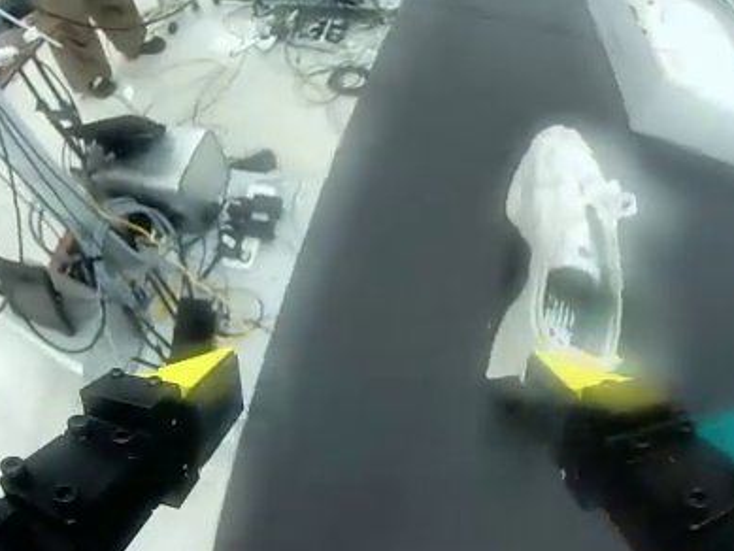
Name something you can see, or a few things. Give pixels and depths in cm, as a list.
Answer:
- sneaker (568, 236): 28.2 cm

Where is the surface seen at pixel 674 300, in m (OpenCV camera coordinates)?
(0.338, 0.044, 0.347)

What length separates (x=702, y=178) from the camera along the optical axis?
0.407m

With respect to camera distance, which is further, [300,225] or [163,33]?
[163,33]

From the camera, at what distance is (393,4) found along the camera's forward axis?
5.371 ft

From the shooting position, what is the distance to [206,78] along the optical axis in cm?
157.5

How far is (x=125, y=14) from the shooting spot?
1381 millimetres

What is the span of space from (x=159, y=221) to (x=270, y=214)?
1.098ft

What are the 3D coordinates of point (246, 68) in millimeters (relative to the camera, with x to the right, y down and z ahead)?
(-569, -921, 1584)

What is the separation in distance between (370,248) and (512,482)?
0.255m

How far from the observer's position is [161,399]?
73 millimetres

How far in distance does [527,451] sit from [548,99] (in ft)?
1.428

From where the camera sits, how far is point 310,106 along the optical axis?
57.78 inches

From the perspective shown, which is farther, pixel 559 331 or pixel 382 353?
pixel 382 353

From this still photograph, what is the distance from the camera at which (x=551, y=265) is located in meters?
0.282

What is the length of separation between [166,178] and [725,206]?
3.929ft

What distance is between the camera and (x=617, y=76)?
469 mm
